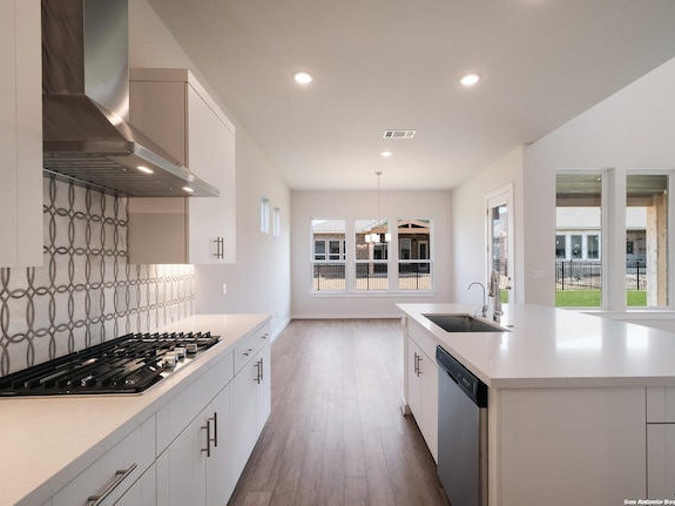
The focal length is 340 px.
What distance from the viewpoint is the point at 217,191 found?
73.3 inches

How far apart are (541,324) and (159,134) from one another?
2569 millimetres

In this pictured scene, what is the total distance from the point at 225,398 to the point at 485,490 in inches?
49.4

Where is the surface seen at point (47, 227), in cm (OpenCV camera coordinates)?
(-122, -11, 148)

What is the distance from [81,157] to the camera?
4.10 feet

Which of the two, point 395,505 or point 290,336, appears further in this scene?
point 290,336

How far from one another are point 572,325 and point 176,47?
10.7ft

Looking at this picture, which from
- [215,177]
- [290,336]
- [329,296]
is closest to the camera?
[215,177]

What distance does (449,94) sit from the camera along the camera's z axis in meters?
3.10

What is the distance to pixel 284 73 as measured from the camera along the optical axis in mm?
2764

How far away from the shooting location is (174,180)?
1.57 metres

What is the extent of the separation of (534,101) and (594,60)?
680 mm

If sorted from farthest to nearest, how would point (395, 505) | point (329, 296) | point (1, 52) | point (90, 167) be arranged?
1. point (329, 296)
2. point (395, 505)
3. point (90, 167)
4. point (1, 52)

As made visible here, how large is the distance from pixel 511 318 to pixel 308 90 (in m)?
2.54

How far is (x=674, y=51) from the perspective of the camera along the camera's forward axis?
7.92 feet

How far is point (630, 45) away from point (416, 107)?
1.67 meters

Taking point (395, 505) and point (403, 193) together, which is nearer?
point (395, 505)

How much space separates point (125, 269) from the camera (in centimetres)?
196

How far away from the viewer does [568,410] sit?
4.00 feet

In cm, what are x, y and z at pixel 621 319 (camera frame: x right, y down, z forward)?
(381, 90, 439)

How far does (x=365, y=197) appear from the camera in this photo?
25.2ft

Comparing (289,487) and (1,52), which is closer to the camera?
(1,52)

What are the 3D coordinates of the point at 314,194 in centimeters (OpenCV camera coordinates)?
(-51, -132, 766)
